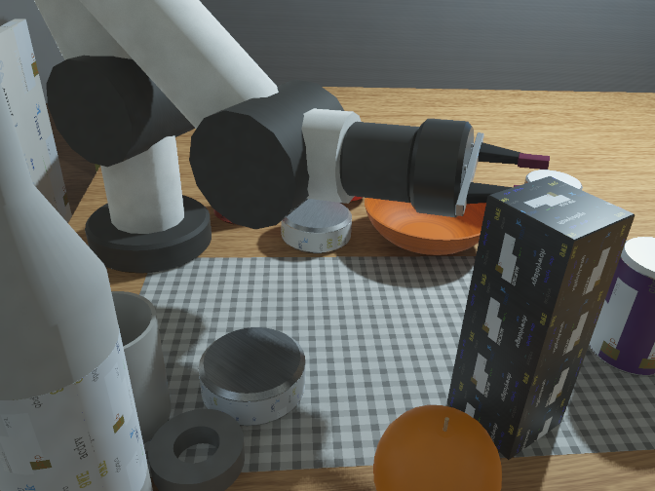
- How long would a straight line from pixel (6,448) to the can at (318,227) be?
- 40.7 cm
- The box at (533,307): less than 17 cm from camera?
- No
- Is the can at (318,227) in front of pixel (635,151), as seen from the camera?
- Yes
